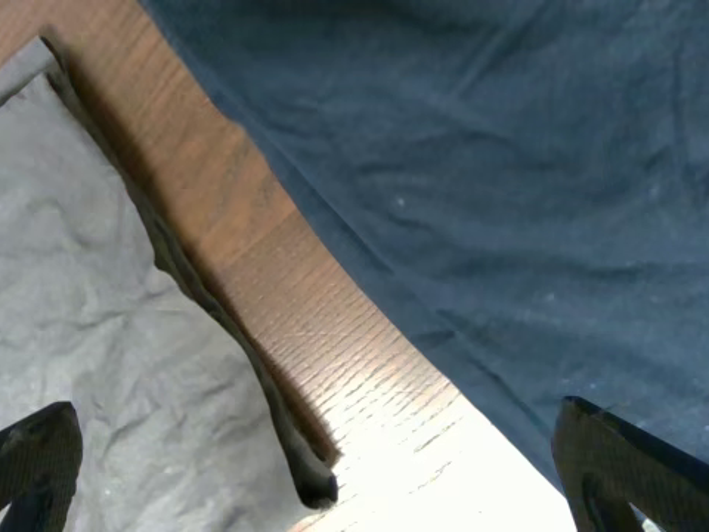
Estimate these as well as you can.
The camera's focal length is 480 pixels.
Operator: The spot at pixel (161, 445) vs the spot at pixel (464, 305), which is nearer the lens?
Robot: The spot at pixel (464, 305)
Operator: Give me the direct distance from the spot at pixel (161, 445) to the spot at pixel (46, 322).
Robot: 104 millimeters
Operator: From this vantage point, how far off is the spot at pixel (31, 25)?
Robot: 249 millimeters
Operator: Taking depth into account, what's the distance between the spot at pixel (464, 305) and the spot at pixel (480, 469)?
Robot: 95 millimeters
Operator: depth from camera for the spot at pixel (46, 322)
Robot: 280 millimeters
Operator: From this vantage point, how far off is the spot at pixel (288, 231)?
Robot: 255 millimeters
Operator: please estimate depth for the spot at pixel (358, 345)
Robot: 262 millimeters
